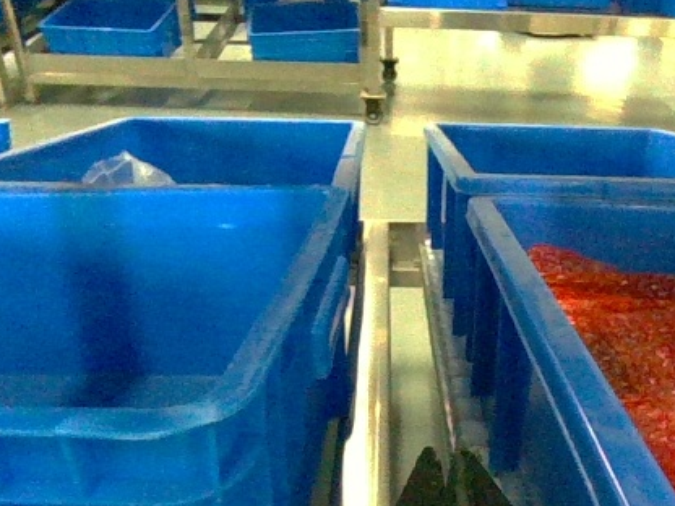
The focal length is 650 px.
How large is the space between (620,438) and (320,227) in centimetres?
23.8

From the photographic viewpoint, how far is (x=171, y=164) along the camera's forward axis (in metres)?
0.992

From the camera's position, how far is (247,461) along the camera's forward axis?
0.216m

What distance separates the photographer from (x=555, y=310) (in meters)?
0.291

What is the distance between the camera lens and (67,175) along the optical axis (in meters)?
0.784

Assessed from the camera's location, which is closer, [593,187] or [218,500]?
[218,500]

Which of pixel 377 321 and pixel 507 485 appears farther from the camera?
pixel 377 321

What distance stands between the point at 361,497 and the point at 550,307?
200 millimetres

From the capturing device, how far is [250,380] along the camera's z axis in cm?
21.6

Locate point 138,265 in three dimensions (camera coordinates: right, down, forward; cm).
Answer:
(-15.5, 1.1, 52.8)

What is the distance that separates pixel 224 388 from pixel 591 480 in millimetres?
120

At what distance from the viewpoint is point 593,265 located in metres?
0.482

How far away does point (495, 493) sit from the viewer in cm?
8.4

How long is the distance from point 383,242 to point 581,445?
2.379 feet

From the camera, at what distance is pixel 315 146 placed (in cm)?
97.3

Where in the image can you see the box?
(86, 401)

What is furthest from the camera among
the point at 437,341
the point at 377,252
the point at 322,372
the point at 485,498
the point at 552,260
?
the point at 377,252

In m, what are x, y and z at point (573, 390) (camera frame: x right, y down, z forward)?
(0.086, 0.050, 0.225)
